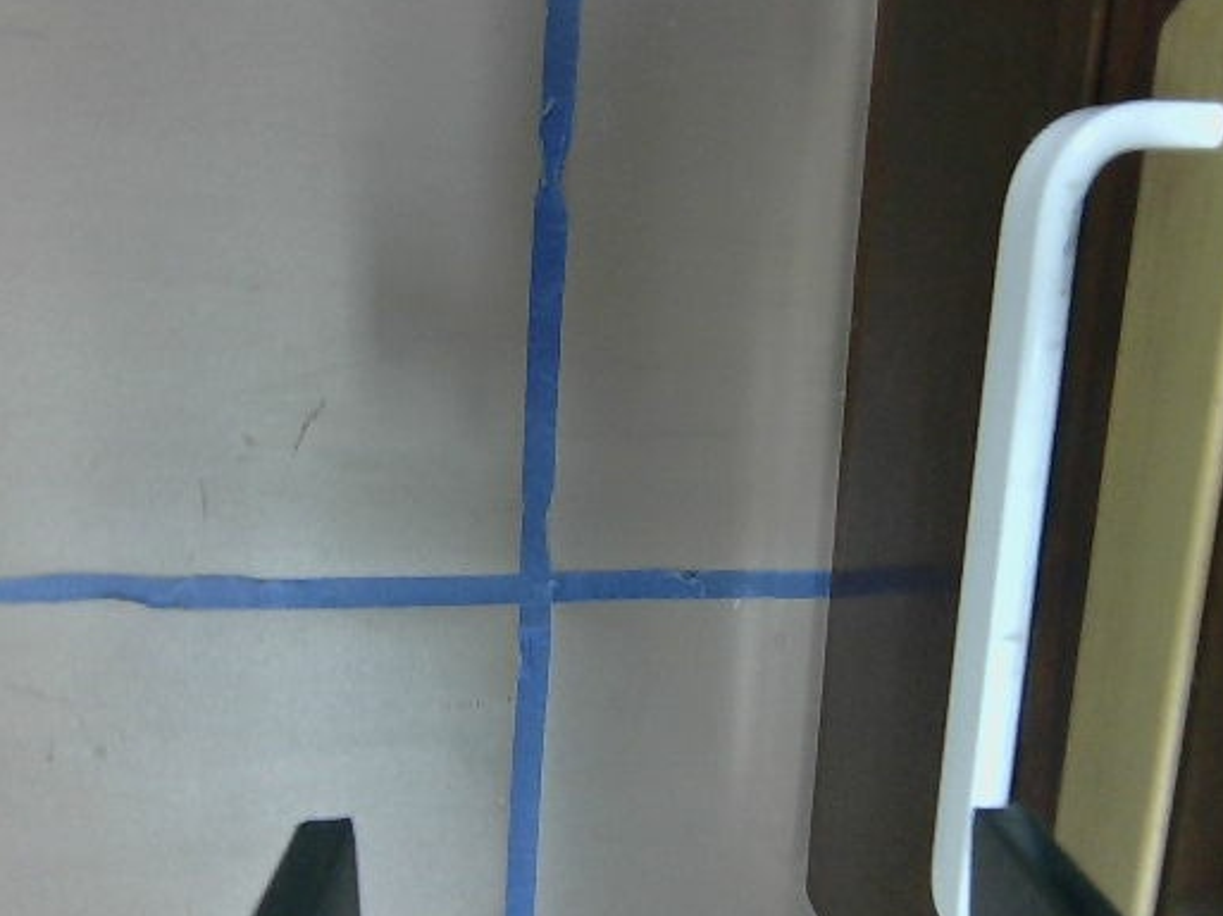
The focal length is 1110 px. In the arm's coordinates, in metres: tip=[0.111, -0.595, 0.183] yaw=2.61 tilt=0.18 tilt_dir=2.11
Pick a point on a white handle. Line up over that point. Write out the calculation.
White handle: pixel (1076, 146)
Going straight down, the gripper lands at: (519, 517)
Offset right in the image ≈ 0.078 m
Offset up in the image ≈ 0.099 m
Image right, in the arm's axes = (cos(yaw), sin(yaw)) = (cos(2.61), sin(2.61)) = (-0.862, 0.507)
Image up, in the arm's axes = (-sin(yaw), cos(yaw)) = (-0.507, -0.862)
Move = offset right * image right + offset up * image up = 0.078 * (-0.862, 0.507) + 0.099 * (-0.507, -0.862) = (-0.117, -0.046) m
New position = tip + move = (0.111, -0.595) + (-0.117, -0.046) = (-0.006, -0.641) m
Distance to move = sqrt((-0.117)^2 + (-0.046)^2) = 0.126 m
Lined up before moving (within 0.02 m)? 0.126 >= 0.02, so no
